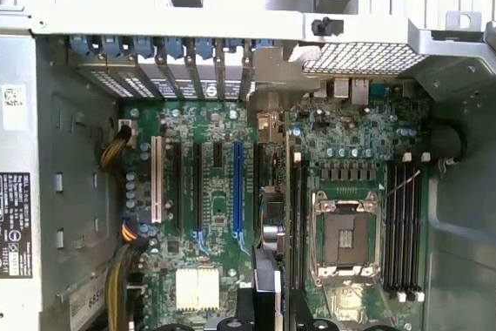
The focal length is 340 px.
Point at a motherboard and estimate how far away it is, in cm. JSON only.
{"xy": [218, 173], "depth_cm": 35.4}
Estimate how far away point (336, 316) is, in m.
0.37
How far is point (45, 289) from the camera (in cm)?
21.3
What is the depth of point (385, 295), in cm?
37.1
